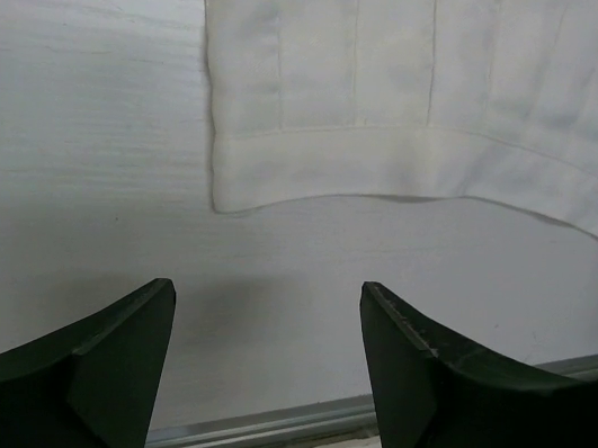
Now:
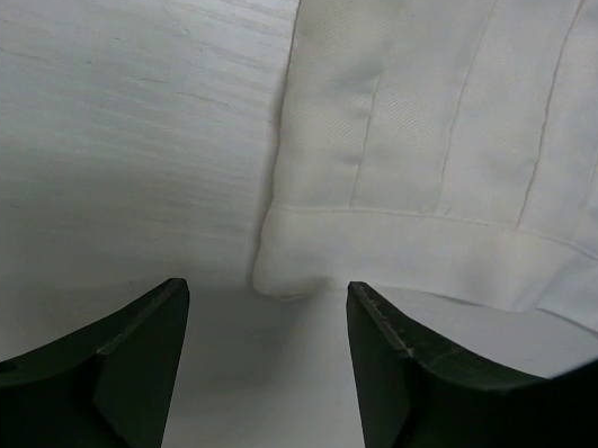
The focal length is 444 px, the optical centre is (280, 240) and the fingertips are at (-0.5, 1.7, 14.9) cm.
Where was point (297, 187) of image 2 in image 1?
[233, 120]
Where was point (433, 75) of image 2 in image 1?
[326, 7]
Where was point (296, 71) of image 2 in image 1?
[212, 25]
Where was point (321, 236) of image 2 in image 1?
[262, 158]
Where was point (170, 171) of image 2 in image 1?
[129, 124]
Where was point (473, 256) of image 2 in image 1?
[395, 156]
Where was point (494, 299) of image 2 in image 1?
[421, 190]
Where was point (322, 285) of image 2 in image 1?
[273, 199]
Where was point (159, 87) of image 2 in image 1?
[105, 57]
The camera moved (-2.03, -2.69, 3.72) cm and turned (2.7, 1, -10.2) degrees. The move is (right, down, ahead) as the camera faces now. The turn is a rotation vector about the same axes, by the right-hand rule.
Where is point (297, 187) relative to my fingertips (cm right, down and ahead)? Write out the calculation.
In image 1: (233, 120)
Lens distortion: small
With the camera's turn undone = (233, 120) rotated by (-2.7, -1, 10.2) degrees = (246, 135)
Parallax in y = 135 - 187 = -52 px
Pixels from centre = 135 - 240 = -105 px
Depth = (focal length × move down - pixels from centre × move ahead) / parallax = (444 × (-2.69) - (-105) × 3.72) / (-52) = (-1194.36 - (-390.6)) / (-52) = -803.76 / (-52) = 15.5 cm
Right of the camera = (x - centre x) × depth / focal length = (297 - 280) × 15.5 / 444 = 0.6 cm
Down from the camera = (y - centre y) × depth / focal length = (187 - 240) × 15.5 / 444 = -1.9 cm
Offset = (right, down, depth) - fingertips = (0.6, -1.9, 15.5) - (-0.5, 1.7, 14.9) = (1.1, -3.6, 0.6) cm
If I closed now, would that point be between the fingertips? no
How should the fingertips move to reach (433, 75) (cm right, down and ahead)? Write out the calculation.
In image 1: (326, 7)
Lens distortion: small
With the camera's turn undone = (326, 7) rotated by (-2.7, -1, 10.2) degrees = (355, 44)
Parallax in x = 355 - 433 = -78 px
Pixels from centre = 355 - 280 = 75 px
Depth = (focal length × move right - pixels from centre × move ahead) / parallax = (444 × (-2.03) - 75 × 3.72) / (-78) = (-901.32 - 279) / (-78) = -1180.32 / (-78) = 15.1 cm
Right of the camera = (x - centre x) × depth / focal length = (433 - 280) × 15.1 / 444 = 5.2 cm
Down from the camera = (y - centre y) × depth / focal length = (75 - 240) × 15.1 / 444 = -5.6 cm
Offset = (right, down, depth) - fingertips = (5.2, -5.6, 15.1) - (-0.5, 1.7, 14.9) = (5.7, -7.3, 0.2) cm
If I closed now, would that point be between the fingertips? no
